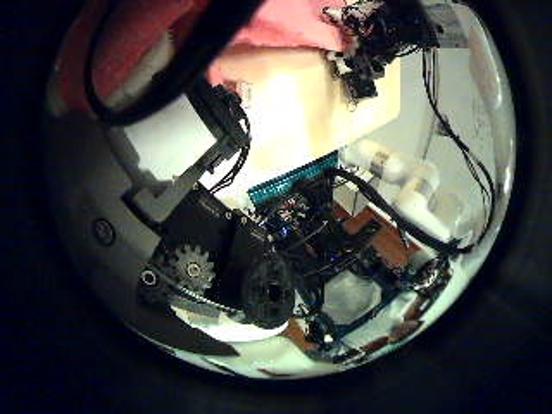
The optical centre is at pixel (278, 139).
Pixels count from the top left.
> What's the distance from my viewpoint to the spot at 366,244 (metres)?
0.172 metres.
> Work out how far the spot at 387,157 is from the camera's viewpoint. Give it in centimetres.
29.1 centimetres.
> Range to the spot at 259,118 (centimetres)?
24.0 centimetres.
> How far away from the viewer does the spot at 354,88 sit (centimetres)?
27.1 centimetres.
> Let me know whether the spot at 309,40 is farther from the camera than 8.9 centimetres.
Yep.
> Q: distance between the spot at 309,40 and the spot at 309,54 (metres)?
0.044 metres.
